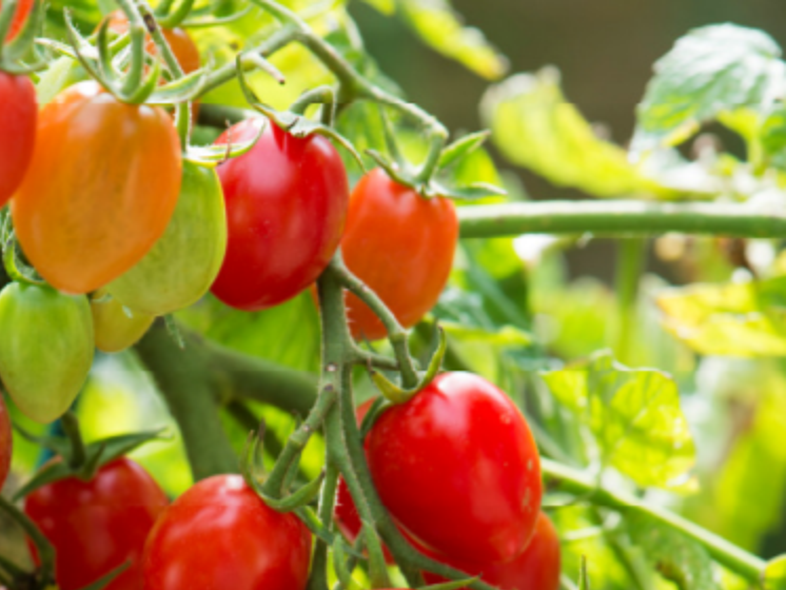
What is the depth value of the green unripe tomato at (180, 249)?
32.5 cm.
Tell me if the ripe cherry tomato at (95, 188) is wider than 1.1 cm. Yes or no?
Yes
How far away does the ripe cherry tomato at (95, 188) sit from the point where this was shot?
Its depth is about 30.6 cm.
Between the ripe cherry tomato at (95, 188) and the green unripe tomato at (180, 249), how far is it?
I get 2.4 cm.
